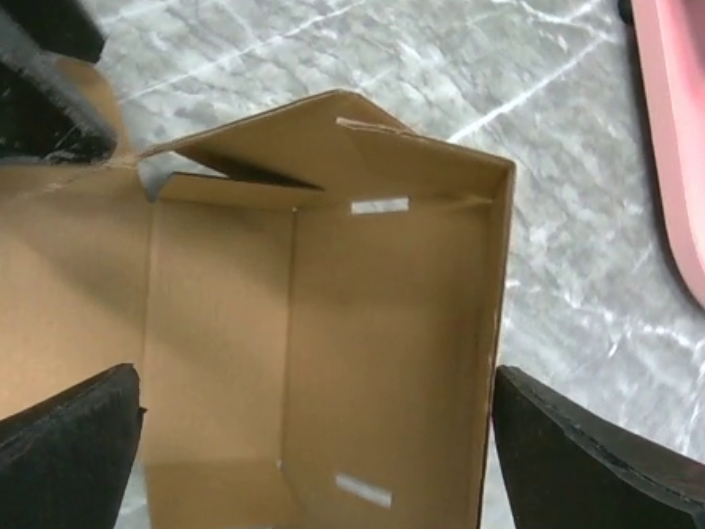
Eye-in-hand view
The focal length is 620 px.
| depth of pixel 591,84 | 36 cm. |
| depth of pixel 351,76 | 29 cm. |
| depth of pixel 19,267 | 22 cm. |
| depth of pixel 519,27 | 33 cm. |
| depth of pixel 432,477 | 18 cm. |
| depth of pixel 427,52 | 31 cm. |
